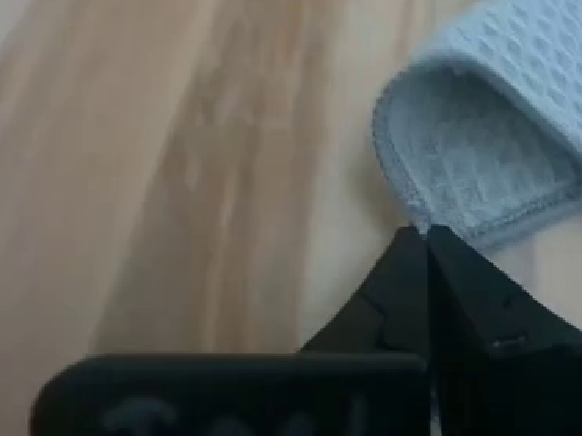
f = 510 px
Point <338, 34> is 0 millimetres above the table.
